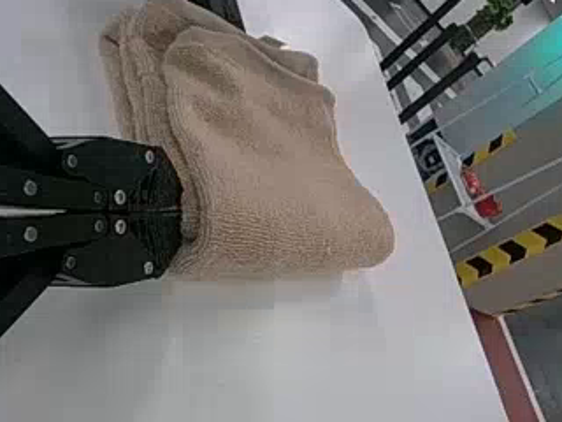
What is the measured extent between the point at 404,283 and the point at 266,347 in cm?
18.9

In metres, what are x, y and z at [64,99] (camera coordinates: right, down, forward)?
(-0.127, -0.066, 0.235)

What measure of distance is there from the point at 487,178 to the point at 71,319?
2.355 metres

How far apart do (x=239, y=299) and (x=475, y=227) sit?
6.926ft

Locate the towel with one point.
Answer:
(288,192)

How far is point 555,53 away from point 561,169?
29.67 inches

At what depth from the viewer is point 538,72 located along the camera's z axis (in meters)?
2.036

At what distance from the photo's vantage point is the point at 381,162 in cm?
48.6

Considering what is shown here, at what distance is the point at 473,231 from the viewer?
2033 mm

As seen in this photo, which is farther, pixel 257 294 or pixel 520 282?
pixel 520 282

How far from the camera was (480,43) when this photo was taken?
8905mm

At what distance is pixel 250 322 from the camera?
0.753ft

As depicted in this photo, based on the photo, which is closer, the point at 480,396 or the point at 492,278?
the point at 480,396

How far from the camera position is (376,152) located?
19.44 inches

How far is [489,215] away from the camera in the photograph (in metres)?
1.866

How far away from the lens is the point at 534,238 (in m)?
1.798

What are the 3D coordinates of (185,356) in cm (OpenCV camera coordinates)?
(-4.7, 7.2, 19.4)

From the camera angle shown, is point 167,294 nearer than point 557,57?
Yes
